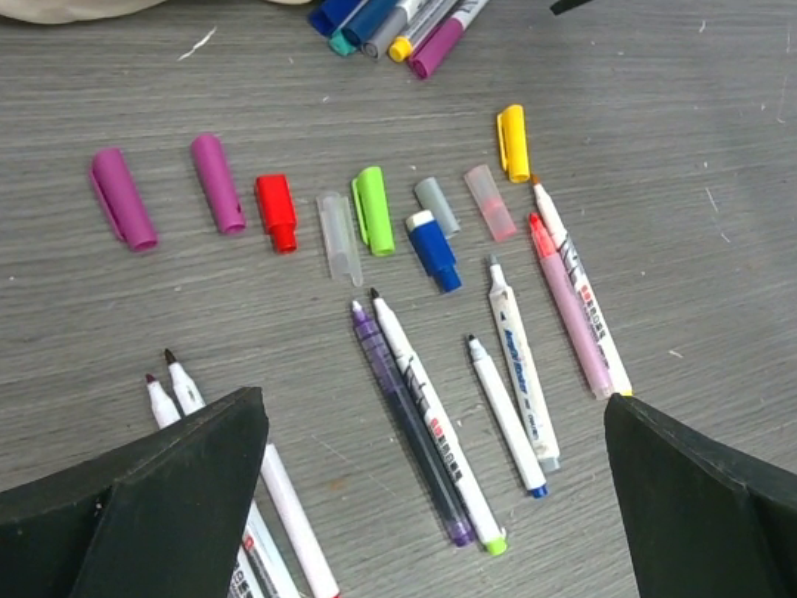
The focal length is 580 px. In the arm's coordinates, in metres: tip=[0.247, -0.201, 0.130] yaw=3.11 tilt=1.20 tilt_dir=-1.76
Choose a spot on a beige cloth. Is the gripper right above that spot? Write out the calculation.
Beige cloth: pixel (61, 11)
Going straight down, the gripper lands at: (335, 445)
Error right in the image ≈ -0.128 m
Error up in the image ≈ 0.166 m
Image right, in the arm's axes = (cos(yaw), sin(yaw)) = (cos(3.11), sin(3.11)) = (-1.000, 0.032)
Image up, in the arm's axes = (-sin(yaw), cos(yaw)) = (-0.032, -1.000)
Move = error right · image right + error up · image up = -0.128 · (-1.000, 0.032) + 0.166 · (-0.032, -1.000) = (0.123, -0.170) m
Target = tip + move = (0.247, -0.201) + (0.123, -0.170) = (0.370, -0.371) m
Length of the move = √(0.123² + (-0.170)²) = 0.210 m
Lined up (within 0.02 m)? 0.210 ≥ 0.02, so no
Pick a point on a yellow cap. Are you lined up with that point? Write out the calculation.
Yellow cap: pixel (509, 121)
Going straight down, the gripper lands at: (335, 445)
Error right in the image ≈ 0.080 m
Error up in the image ≈ 0.177 m
Image right, in the arm's axes = (cos(yaw), sin(yaw)) = (cos(3.11), sin(3.11)) = (-1.000, 0.032)
Image up, in the arm's axes = (-sin(yaw), cos(yaw)) = (-0.032, -1.000)
Move = error right · image right + error up · image up = 0.080 · (-1.000, 0.032) + 0.177 · (-0.032, -1.000) = (-0.086, -0.174) m
Target = tip + move = (0.247, -0.201) + (-0.086, -0.174) = (0.161, -0.375) m
Length of the move = √((-0.086)² + (-0.174)²) = 0.194 m
Lined up (within 0.02 m)? 0.194 ≥ 0.02, so no
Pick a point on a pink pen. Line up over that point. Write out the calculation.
Pink pen: pixel (571, 313)
Going straight down, the gripper lands at: (335, 445)
Error right in the image ≈ 0.118 m
Error up in the image ≈ 0.073 m
Image right, in the arm's axes = (cos(yaw), sin(yaw)) = (cos(3.11), sin(3.11)) = (-1.000, 0.032)
Image up, in the arm's axes = (-sin(yaw), cos(yaw)) = (-0.032, -1.000)
Move = error right · image right + error up · image up = 0.118 · (-1.000, 0.032) + 0.073 · (-0.032, -1.000) = (-0.120, -0.069) m
Target = tip + move = (0.247, -0.201) + (-0.120, -0.069) = (0.127, -0.270) m
Length of the move = √((-0.120)² + (-0.069)²) = 0.138 m
Lined up already (within 0.02 m)? 0.138 ≥ 0.02, so no
